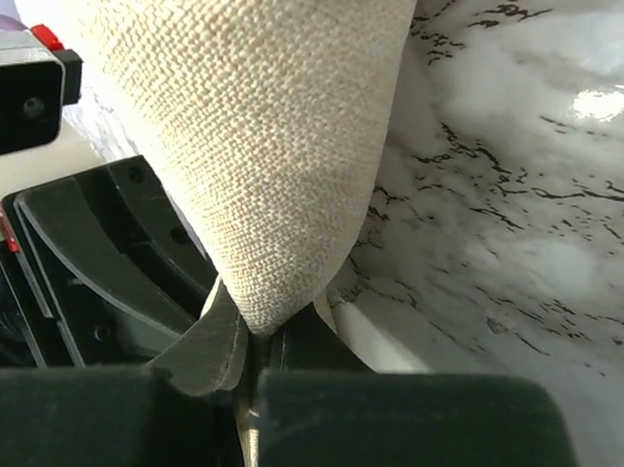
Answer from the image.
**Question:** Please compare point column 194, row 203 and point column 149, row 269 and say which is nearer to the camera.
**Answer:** Point column 194, row 203.

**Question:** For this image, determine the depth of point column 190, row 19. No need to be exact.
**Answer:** Approx. 6 centimeters.

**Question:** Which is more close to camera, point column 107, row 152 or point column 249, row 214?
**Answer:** Point column 249, row 214.

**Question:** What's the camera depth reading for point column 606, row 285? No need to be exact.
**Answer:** Approx. 8 centimeters.

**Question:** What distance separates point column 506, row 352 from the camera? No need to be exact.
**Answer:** Approx. 10 centimeters.

